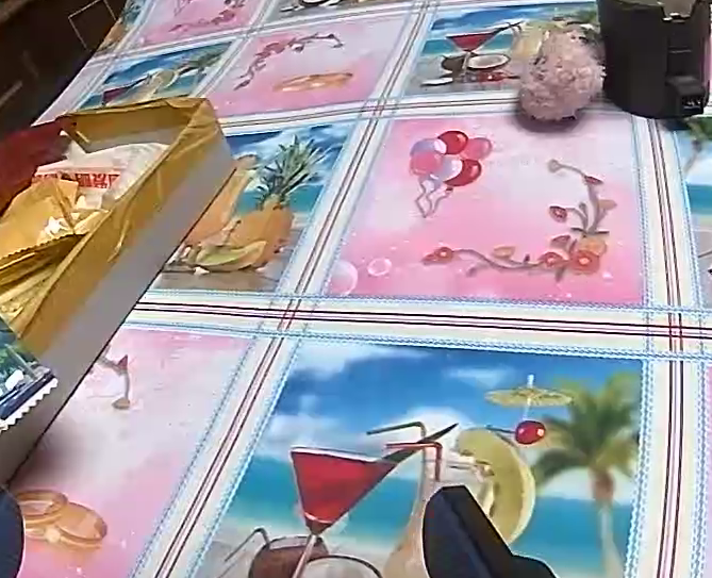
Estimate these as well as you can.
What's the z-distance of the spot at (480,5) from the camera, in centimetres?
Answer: about 42.4 centimeters
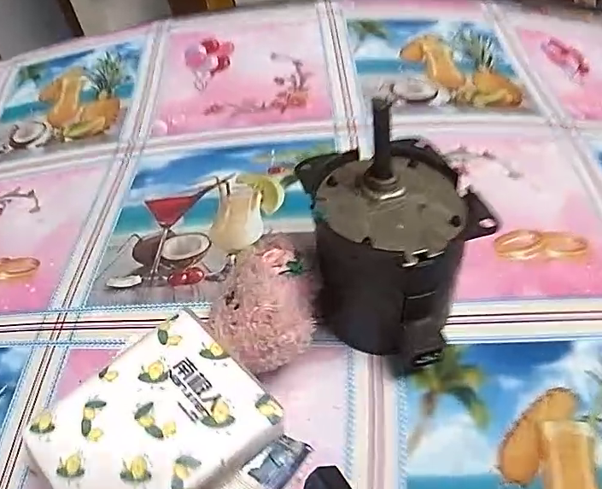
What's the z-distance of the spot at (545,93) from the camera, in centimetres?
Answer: about 34.0 centimeters
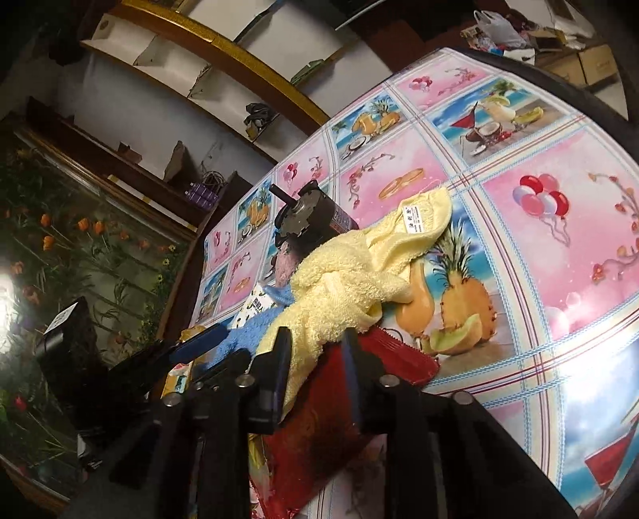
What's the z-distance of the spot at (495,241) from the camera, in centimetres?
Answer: about 12.6 centimeters
